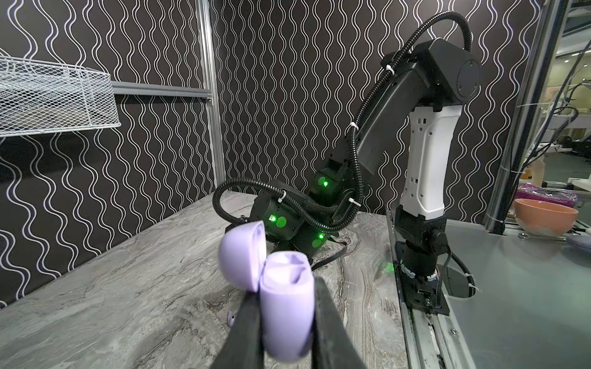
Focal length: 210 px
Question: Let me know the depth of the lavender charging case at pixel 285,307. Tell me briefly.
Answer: Roughly 0.061 metres.

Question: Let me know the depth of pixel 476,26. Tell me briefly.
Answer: Roughly 0.534 metres.

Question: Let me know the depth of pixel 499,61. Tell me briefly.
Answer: Roughly 0.538 metres.

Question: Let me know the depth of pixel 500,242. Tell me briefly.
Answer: Roughly 0.570 metres.

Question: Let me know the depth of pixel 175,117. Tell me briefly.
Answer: Roughly 0.764 metres.

